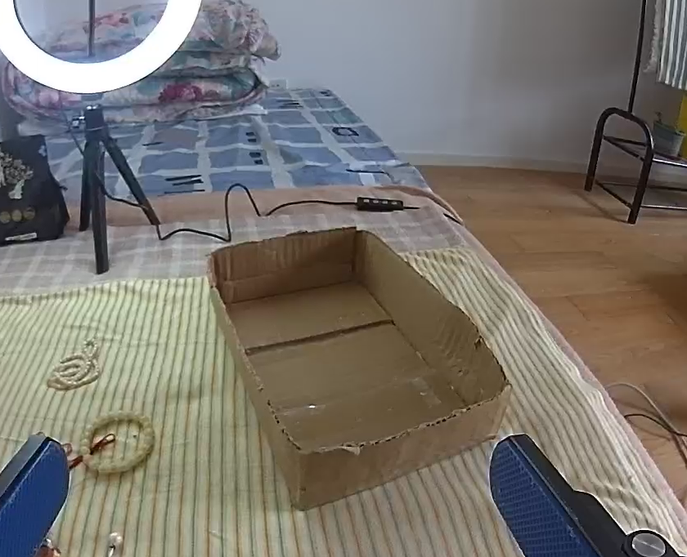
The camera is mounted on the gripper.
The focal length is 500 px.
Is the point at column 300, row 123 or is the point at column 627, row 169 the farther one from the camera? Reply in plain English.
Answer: The point at column 627, row 169 is deeper.
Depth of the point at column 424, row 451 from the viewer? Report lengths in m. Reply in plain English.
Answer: Around 0.31 m.
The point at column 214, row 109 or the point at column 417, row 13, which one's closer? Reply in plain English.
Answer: The nearer one is the point at column 214, row 109.
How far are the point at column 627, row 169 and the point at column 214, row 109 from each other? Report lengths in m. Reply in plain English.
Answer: Roughly 1.89 m in a straight line.
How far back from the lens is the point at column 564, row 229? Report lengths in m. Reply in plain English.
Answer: I'd say 1.55 m.
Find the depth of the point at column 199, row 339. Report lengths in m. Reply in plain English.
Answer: 0.45 m or so.
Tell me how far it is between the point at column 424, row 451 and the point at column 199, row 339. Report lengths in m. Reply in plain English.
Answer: It comes to 0.24 m.
